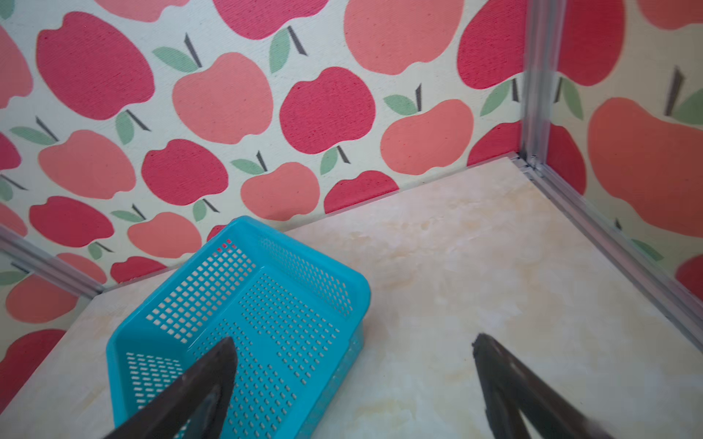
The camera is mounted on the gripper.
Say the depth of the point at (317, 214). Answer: 616mm
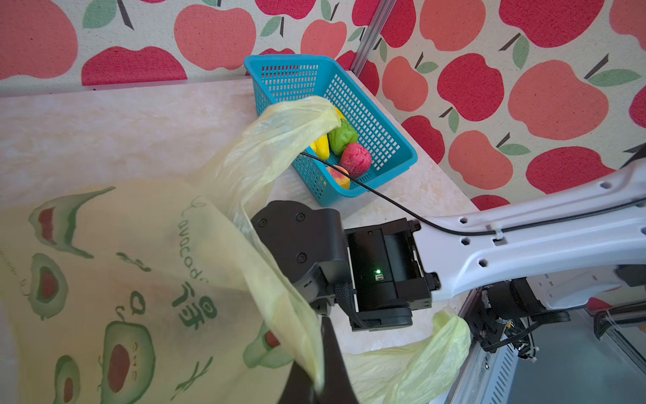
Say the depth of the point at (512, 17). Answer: 537mm
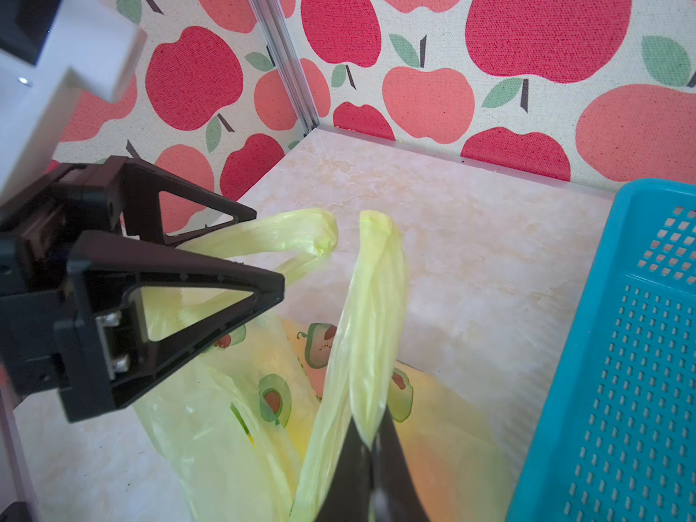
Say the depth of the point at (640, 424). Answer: 255mm
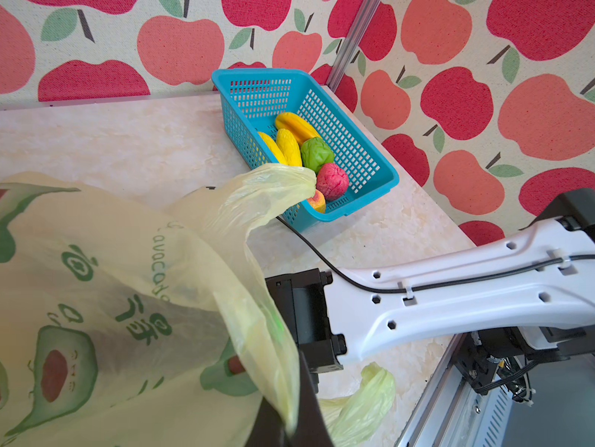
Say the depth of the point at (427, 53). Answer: 671mm
